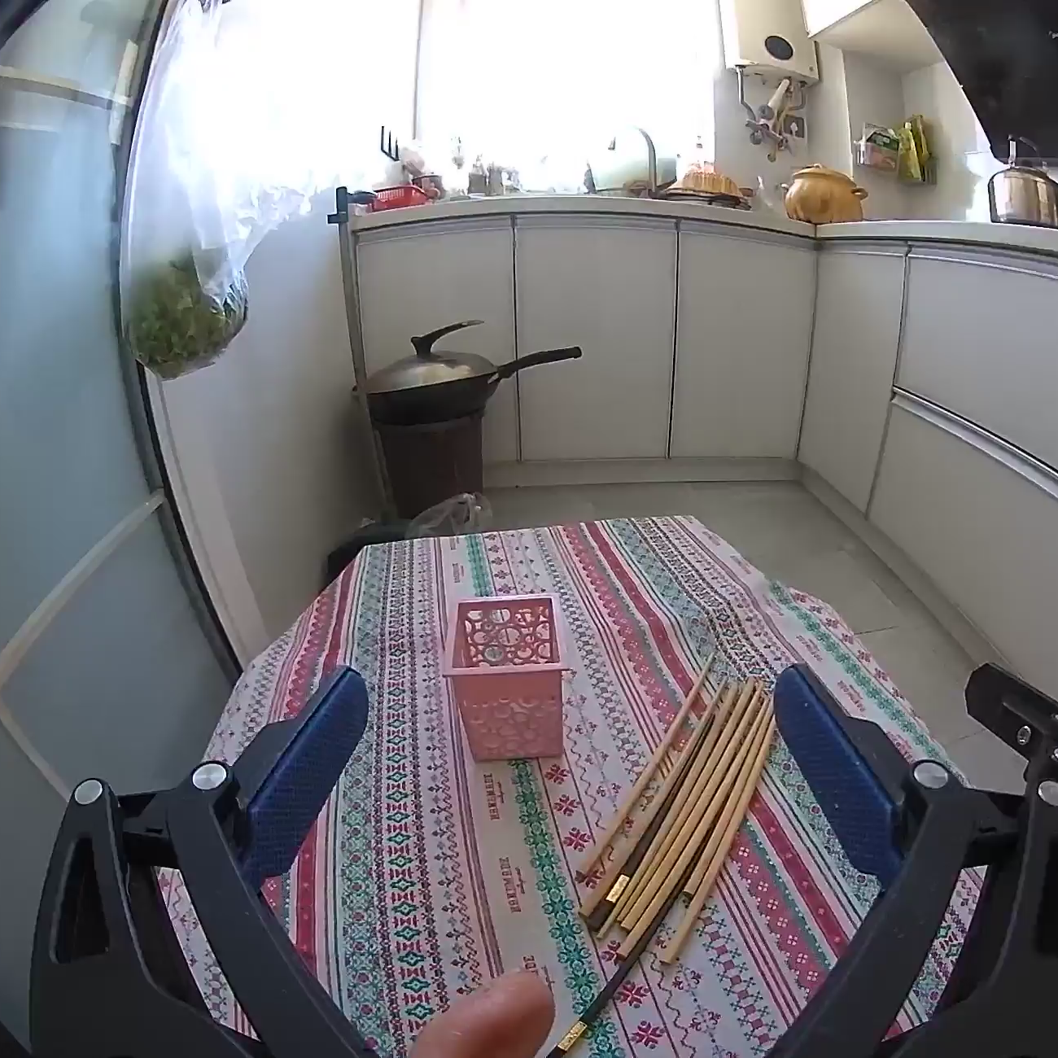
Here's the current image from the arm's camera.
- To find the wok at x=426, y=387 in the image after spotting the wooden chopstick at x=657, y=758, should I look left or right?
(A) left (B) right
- (A)
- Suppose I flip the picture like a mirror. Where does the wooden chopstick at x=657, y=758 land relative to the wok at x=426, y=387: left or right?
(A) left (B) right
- (A)
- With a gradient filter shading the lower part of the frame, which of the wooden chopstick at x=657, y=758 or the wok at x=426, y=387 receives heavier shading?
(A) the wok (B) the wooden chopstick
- (B)
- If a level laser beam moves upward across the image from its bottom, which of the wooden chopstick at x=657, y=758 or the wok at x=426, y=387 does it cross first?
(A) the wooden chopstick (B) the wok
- (A)
